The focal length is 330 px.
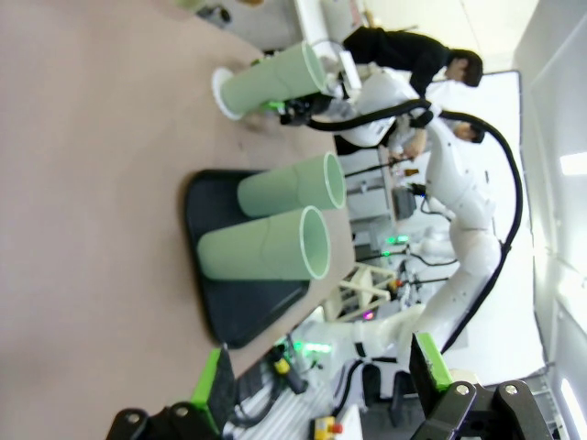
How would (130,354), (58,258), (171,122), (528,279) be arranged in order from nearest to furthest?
(58,258), (130,354), (171,122), (528,279)

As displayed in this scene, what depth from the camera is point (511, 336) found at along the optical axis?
3.260 meters

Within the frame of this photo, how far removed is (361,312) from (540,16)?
3770 mm

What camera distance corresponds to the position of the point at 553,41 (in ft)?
7.883

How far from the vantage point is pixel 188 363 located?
0.385 meters

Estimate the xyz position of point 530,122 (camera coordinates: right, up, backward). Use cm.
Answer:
(301.3, 132.5, -337.4)

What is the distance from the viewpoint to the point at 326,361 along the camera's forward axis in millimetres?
954

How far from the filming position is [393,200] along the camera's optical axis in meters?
2.171

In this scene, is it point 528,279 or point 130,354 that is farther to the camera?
point 528,279

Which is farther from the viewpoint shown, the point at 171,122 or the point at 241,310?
the point at 241,310

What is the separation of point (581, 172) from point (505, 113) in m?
1.063

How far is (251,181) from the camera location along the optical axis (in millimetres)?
524

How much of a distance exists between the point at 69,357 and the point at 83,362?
1.6 centimetres

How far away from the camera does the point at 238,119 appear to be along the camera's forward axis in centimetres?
57.4

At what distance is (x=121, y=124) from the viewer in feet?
1.117

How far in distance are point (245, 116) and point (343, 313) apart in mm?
2022

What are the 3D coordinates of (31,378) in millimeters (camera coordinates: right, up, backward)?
(-229, -133, -202)
